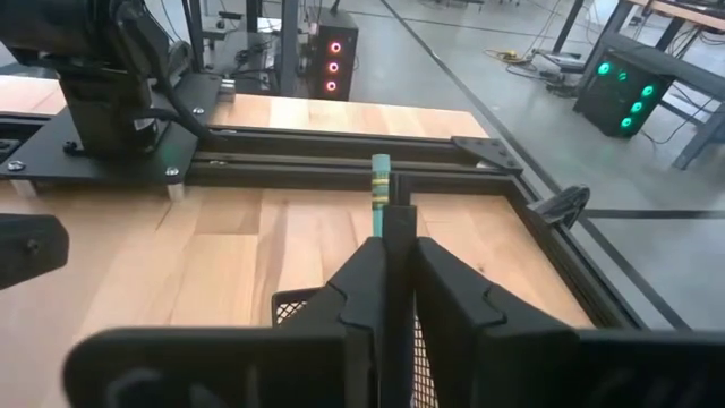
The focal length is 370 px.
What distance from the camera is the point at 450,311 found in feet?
0.237

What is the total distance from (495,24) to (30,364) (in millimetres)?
5581

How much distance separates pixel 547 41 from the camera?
13.515 feet

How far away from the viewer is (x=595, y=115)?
292.3 centimetres

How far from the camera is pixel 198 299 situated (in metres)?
0.233

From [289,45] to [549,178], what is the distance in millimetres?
1621

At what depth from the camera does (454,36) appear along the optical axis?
4.210 m

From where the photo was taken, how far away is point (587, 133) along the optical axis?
108.30 inches

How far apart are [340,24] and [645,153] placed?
7.614 ft

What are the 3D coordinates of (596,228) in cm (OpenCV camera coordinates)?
(118.1, 12.2, 183.4)

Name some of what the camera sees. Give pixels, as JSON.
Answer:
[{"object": "thin pencil", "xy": [381, 180]}, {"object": "mesh", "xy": [297, 308]}]

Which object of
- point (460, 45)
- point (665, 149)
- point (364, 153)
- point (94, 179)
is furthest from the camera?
point (460, 45)

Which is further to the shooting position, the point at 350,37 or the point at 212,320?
the point at 350,37

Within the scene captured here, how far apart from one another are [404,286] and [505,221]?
272mm

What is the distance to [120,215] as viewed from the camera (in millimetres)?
278

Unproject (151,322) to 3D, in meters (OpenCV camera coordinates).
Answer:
(-0.125, 0.070, 0.216)

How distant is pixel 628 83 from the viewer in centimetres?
266.1

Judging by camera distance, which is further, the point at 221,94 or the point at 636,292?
the point at 636,292
